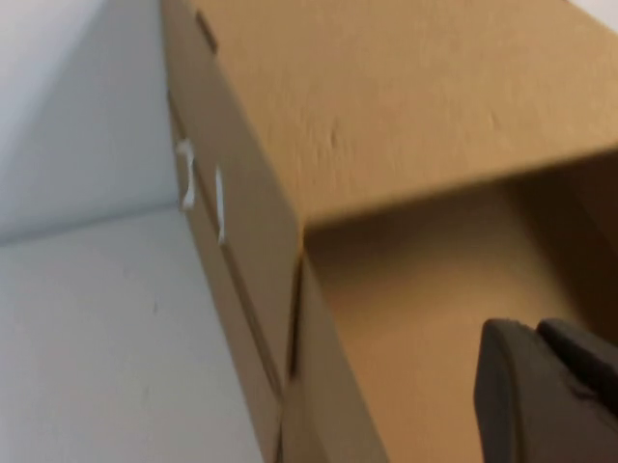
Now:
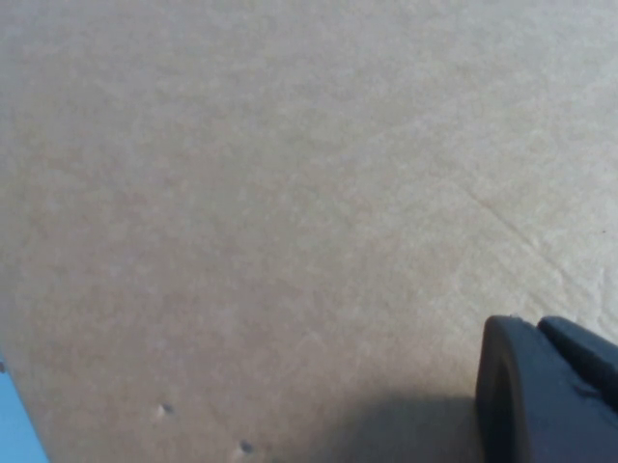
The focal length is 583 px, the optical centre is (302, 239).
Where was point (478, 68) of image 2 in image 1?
[445, 40]
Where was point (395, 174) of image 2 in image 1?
[389, 69]
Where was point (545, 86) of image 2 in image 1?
[475, 49]
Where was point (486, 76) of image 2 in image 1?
[447, 43]
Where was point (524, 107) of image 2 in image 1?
[460, 55]
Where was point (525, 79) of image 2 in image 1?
[467, 46]
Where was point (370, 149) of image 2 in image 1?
[381, 60]
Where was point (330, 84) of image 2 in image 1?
[372, 38]
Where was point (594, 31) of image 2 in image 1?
[517, 32]
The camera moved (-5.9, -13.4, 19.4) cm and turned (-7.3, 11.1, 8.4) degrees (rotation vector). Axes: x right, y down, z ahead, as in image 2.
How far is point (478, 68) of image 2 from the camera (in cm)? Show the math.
In image 1: (445, 40)
Lens distortion: small
Corrected for the turn = (445, 40) rotated by (7.3, -11.1, -8.4) degrees = (297, -53)
Shift in x = 297 - 478 = -181 px
Pixels from centre = 297 - 302 = -5 px
Depth = (focal length * move right - pixels from centre * move ahead) / shift = (583 * (-5.9) - (-5) * 19.4) / (-181) = (-3439.7 - (-97)) / (-181) = -3342.7 / (-181) = 18.5 cm
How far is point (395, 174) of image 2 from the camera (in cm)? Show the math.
In image 1: (389, 69)
Lens distortion: small
Corrected for the turn = (389, 69) rotated by (7.3, -11.1, -8.4) degrees = (245, -17)
Shift in y = -17 - 174 = -191 px
Pixels from centre = -17 - 239 = -256 px
Depth = (focal length * move down - pixels from centre * move ahead) / shift = (583 * (-13.4) - (-256) * 19.4) / (-191) = (-7812.2 - (-4966.4)) / (-191) = -2845.8 / (-191) = 14.9 cm
